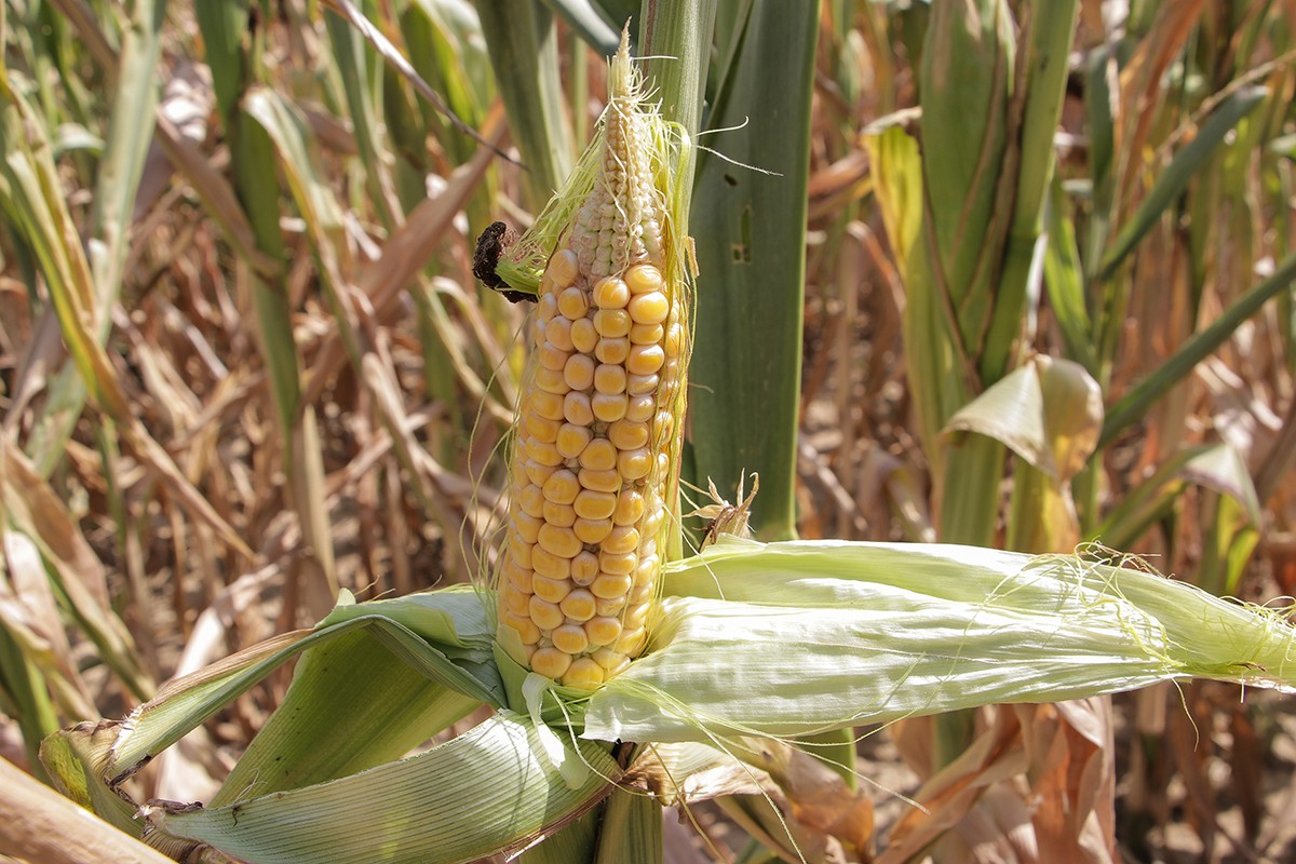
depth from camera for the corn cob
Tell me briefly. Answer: The camera is 40.4 cm from the corn cob.
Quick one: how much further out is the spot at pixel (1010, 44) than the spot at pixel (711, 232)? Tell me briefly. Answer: My estimate is 9.7 cm.
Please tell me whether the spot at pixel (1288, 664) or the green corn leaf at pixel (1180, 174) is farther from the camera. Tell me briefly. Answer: I think the green corn leaf at pixel (1180, 174).
